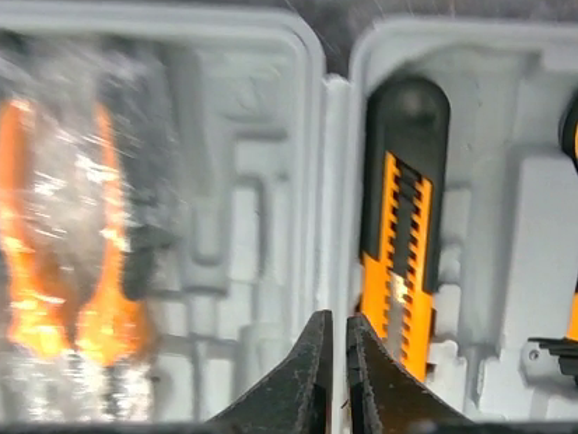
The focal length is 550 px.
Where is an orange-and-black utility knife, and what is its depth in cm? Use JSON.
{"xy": [409, 111], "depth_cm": 16.8}
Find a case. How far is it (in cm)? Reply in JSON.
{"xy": [262, 255], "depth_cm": 18.7}
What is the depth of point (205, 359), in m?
0.200
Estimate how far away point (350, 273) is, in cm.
18.2
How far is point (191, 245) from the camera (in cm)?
19.6
